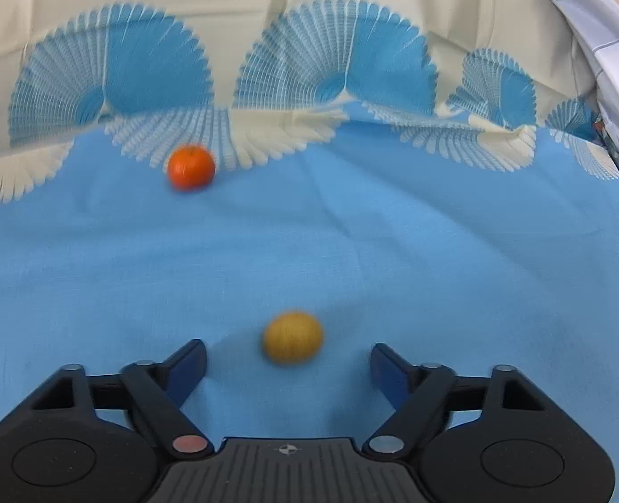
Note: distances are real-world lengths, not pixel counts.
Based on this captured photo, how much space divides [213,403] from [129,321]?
0.066 m

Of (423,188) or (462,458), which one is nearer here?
(462,458)

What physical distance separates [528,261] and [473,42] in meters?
0.380

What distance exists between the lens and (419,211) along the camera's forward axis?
8.57 inches

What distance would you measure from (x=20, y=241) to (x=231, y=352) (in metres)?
0.202

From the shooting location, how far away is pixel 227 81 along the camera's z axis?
1.126 feet

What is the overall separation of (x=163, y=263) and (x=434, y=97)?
389 millimetres

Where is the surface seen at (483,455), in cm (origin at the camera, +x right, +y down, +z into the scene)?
(3.4, 3.8, 4.9)

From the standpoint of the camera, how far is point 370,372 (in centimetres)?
14.2

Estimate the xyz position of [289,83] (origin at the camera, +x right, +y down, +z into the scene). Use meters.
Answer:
(-0.021, -0.199, 0.360)

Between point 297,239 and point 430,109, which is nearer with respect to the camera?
point 297,239

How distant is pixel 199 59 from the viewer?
1.056 ft

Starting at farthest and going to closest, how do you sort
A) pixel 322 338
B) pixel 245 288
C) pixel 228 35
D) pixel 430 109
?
pixel 430 109 → pixel 228 35 → pixel 245 288 → pixel 322 338

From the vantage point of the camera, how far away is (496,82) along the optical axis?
1.412 ft

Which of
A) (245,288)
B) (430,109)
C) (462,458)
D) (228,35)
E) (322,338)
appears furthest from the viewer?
(430,109)

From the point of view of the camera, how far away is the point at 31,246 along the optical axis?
18.7 cm

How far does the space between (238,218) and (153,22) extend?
27.7 cm

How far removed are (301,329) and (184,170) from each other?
0.157 metres

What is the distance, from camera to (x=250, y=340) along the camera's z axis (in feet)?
0.504

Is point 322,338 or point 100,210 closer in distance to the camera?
point 322,338

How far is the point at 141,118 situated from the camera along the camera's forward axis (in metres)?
0.314

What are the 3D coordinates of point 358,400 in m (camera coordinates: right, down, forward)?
(0.022, 0.064, 0.133)

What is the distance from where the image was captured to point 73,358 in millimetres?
132
